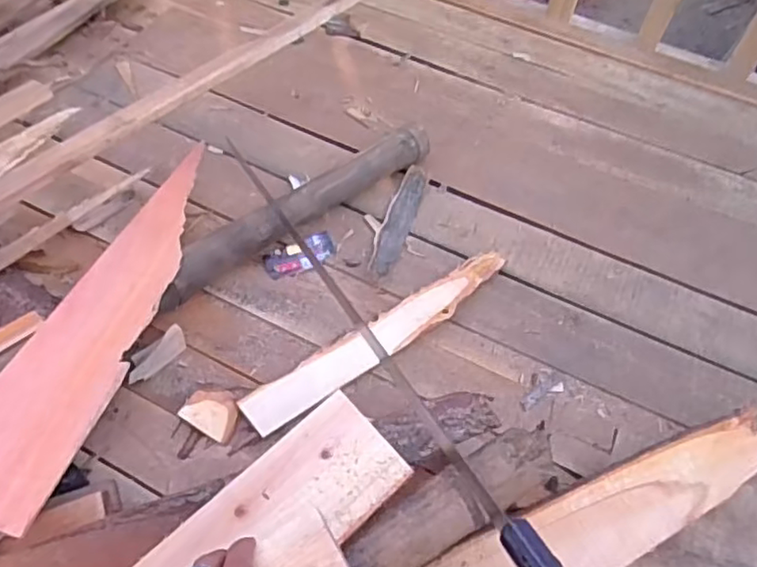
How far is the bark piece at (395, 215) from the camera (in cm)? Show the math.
Opposite edges: (418, 166), (374, 276)
True size: about 19.5 cm
Size in the image = sqrt((418 - 374)^2 + (276 - 166)^2) = 118 px
Focal length: about 630 px
Depth = focal length * true size / size in the image = 630 * 19.5 / 118 = 104.1 cm
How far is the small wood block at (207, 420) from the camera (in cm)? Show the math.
Opposite edges: (187, 398), (234, 430)
True size: about 7.3 cm
Size in the image = sqrt((234 - 187)^2 + (430 - 398)^2) = 57 px
Depth = focal length * true size / size in the image = 630 * 7.3 / 57 = 80.7 cm
